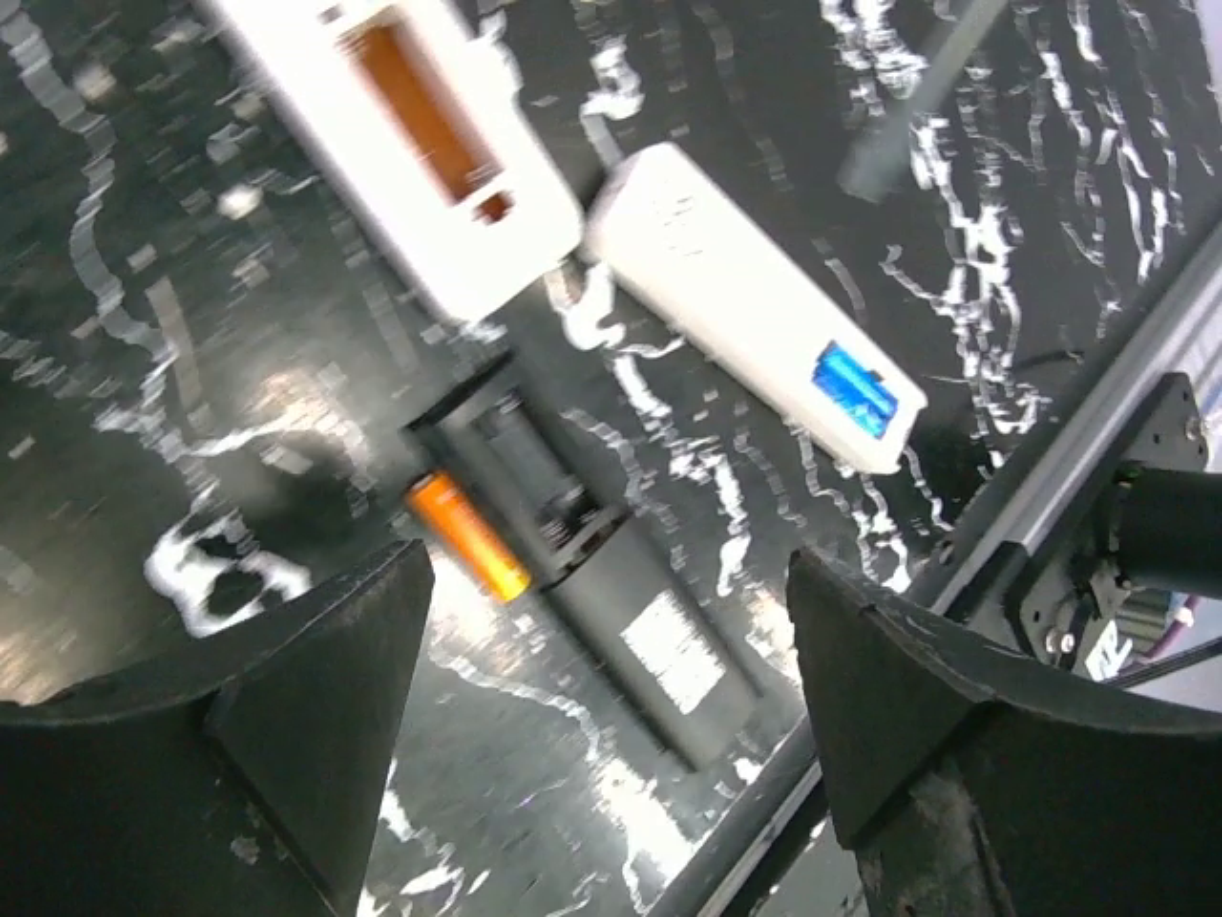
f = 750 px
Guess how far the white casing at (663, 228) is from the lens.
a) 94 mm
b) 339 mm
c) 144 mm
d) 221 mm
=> d) 221 mm
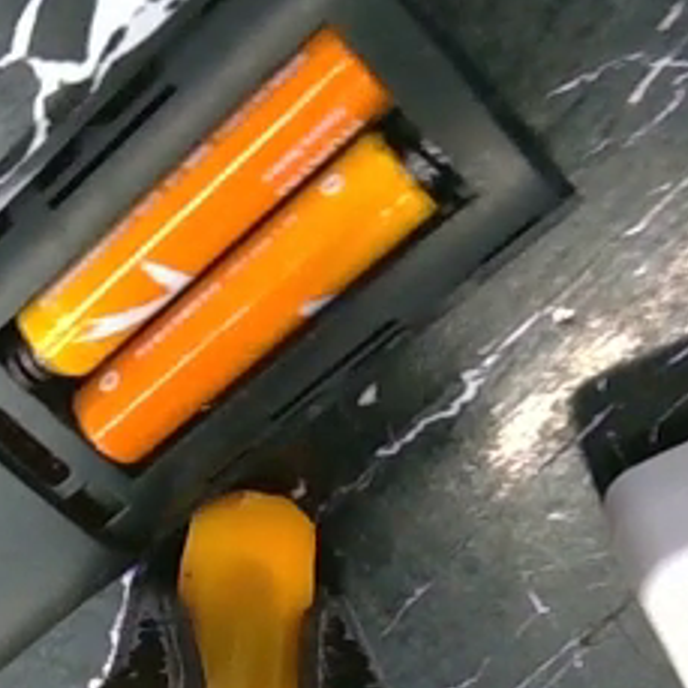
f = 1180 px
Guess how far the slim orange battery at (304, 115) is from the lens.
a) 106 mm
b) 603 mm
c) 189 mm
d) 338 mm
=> a) 106 mm
